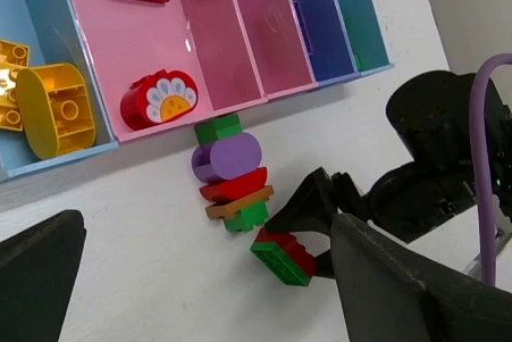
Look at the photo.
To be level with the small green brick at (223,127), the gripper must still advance 21 centimetres.
